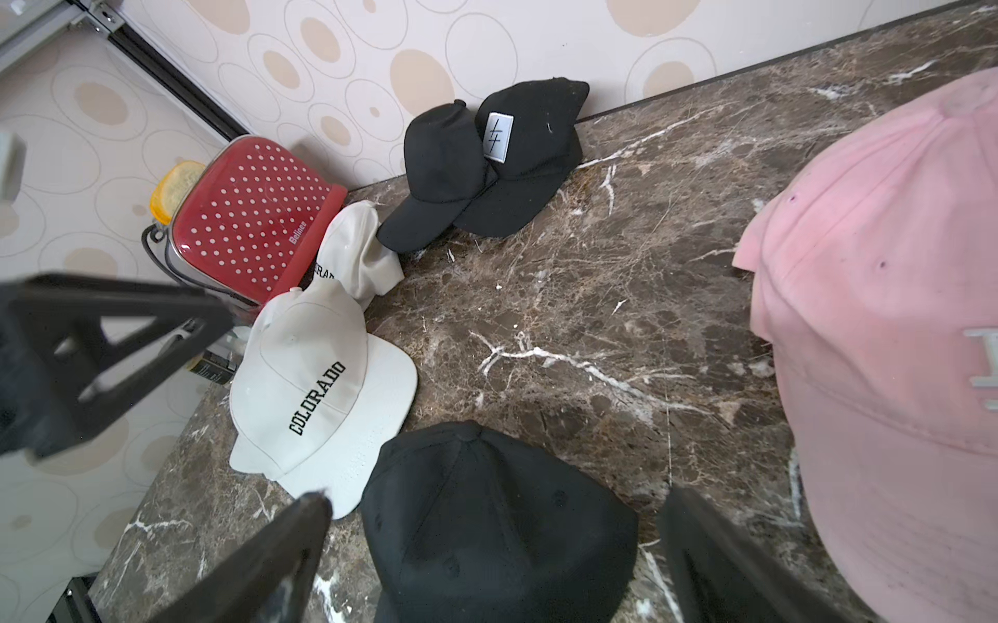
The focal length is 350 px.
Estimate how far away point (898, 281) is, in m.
0.168
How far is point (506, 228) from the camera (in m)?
0.424
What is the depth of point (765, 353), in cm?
24.0
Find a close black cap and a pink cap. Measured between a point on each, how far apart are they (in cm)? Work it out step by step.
Close black cap: at (448, 172), depth ≈ 43.0 cm
Pink cap: at (871, 247), depth ≈ 17.8 cm
Gap in the image plane ≈ 28.2 cm
Depth gap = 43.0 − 17.8 = 25.2 cm
Distance = √(gap in the image plane² + depth gap²) = √(28.2² + 25.2²) = 37.8 cm
